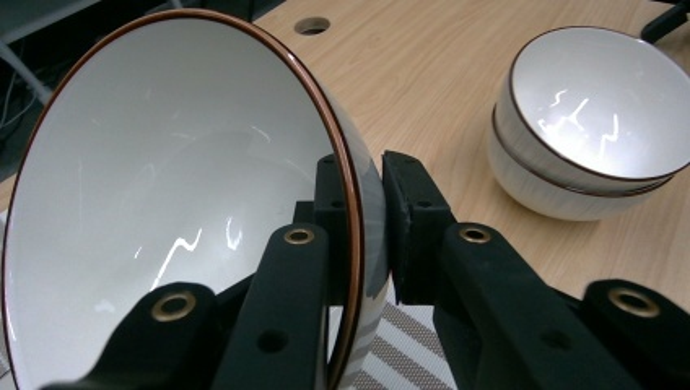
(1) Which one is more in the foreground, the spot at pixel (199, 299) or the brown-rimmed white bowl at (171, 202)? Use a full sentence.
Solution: Of the brown-rimmed white bowl at (171, 202) and the spot at pixel (199, 299), the one nearer the lens is the spot at pixel (199, 299).
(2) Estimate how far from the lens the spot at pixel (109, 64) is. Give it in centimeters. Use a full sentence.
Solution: The spot at pixel (109, 64) has a depth from the camera of 12.0 cm.
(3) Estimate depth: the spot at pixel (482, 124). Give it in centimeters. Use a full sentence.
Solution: The spot at pixel (482, 124) lies at roughly 33.8 cm from the camera.
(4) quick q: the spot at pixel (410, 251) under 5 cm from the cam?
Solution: nope
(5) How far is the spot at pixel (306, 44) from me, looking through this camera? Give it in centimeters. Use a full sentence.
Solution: Relative to the camera, the spot at pixel (306, 44) sits at a depth of 44.8 cm.
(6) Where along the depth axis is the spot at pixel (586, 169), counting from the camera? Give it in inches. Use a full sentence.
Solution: The range from the camera to the spot at pixel (586, 169) is 7.6 in.
